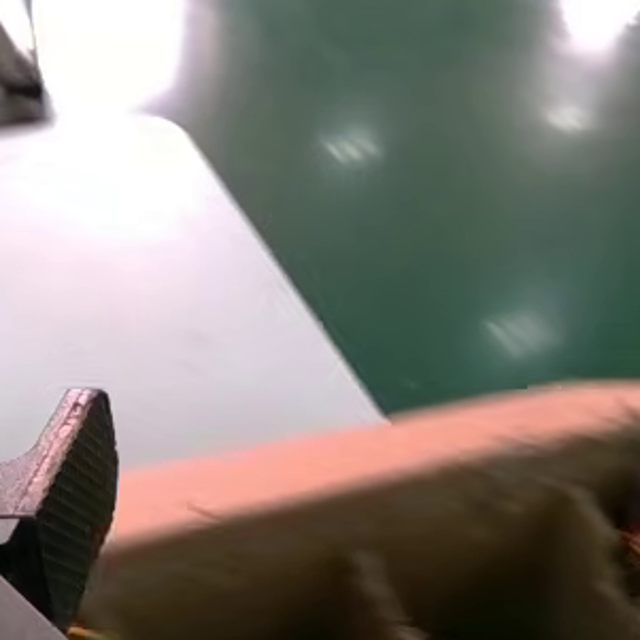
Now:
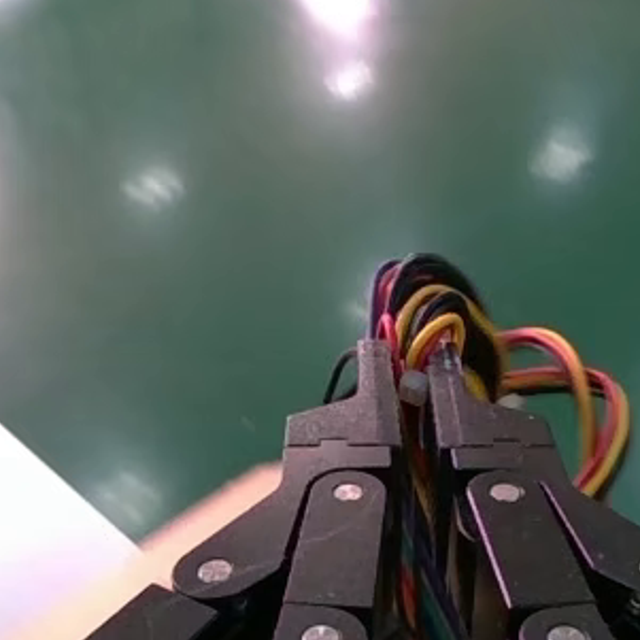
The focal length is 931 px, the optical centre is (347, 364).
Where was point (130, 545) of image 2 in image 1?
[380, 419]
